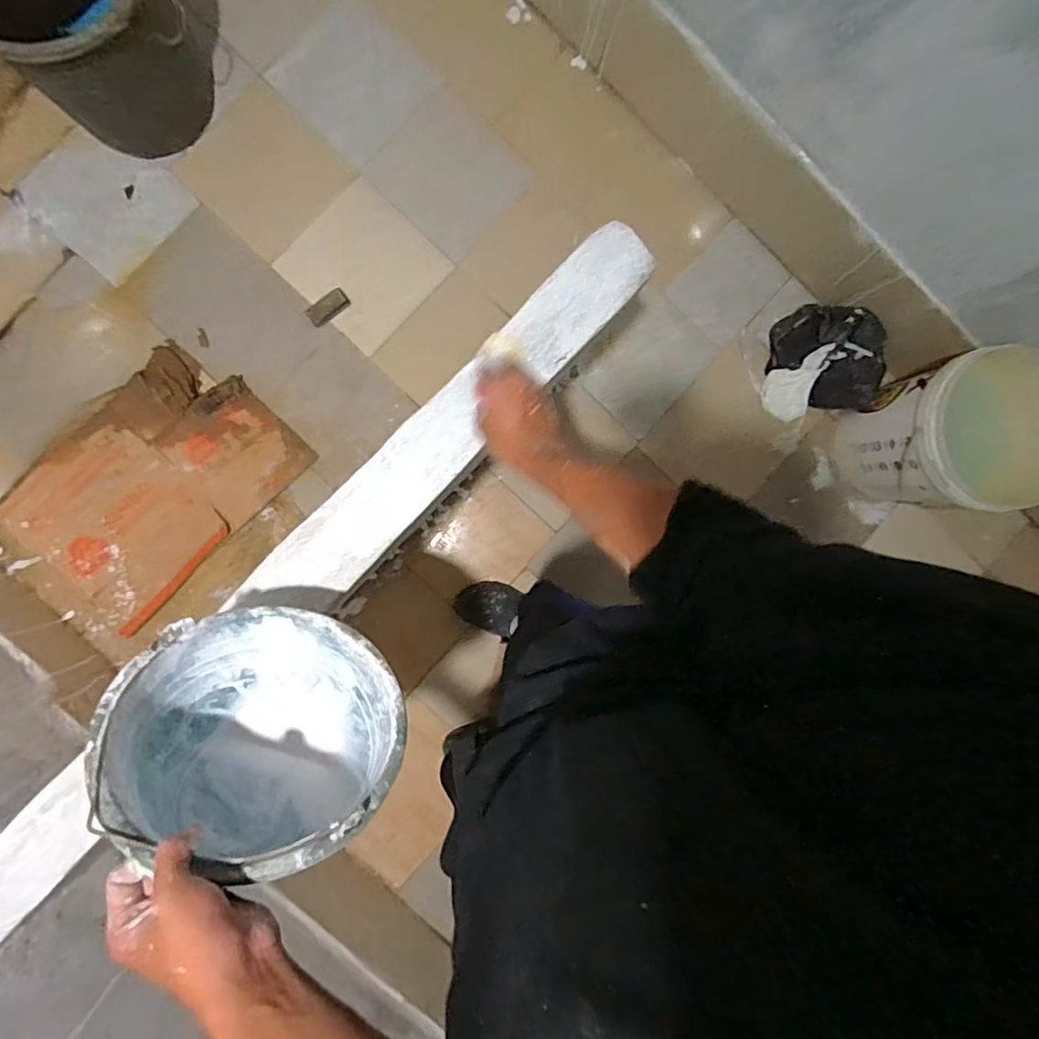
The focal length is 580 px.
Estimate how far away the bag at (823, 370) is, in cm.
137.2
